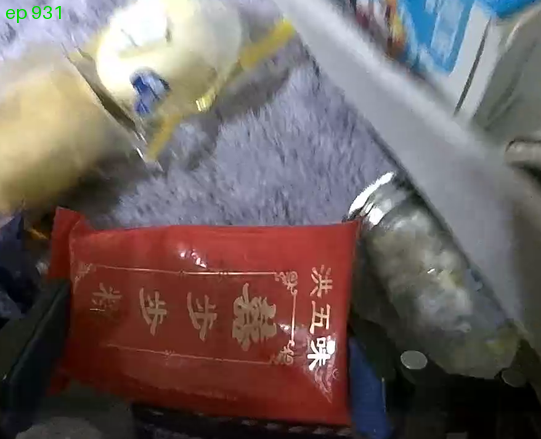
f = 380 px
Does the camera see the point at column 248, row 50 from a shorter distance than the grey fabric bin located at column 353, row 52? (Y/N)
N
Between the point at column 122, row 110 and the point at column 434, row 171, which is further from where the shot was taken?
The point at column 122, row 110 is the farther one.
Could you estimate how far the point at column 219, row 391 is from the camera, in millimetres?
About 92 mm.
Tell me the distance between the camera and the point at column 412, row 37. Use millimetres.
Estimated at 130 mm.
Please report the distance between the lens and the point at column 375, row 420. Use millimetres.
Approximately 75 mm.
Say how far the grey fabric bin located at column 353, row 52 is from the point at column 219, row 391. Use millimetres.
They're about 91 mm apart.
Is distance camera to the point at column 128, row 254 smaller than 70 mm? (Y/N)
N
